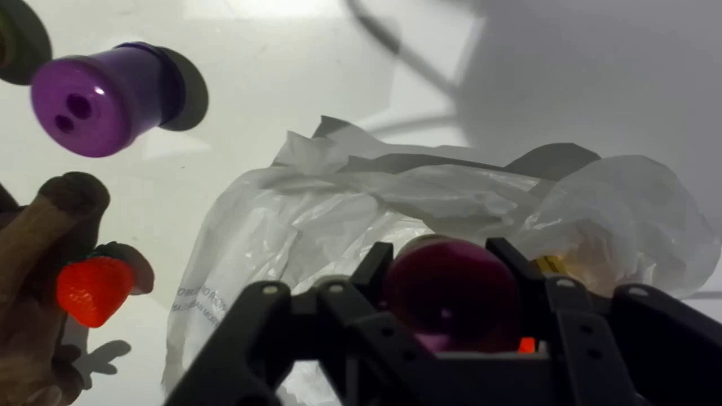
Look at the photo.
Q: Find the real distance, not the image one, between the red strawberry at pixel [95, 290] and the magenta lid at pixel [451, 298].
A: 0.24 meters
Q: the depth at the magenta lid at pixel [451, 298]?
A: 0.13 meters
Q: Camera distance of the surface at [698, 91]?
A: 0.21 meters
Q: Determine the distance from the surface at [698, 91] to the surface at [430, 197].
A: 0.14 meters
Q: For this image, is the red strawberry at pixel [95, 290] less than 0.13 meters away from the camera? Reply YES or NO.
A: NO
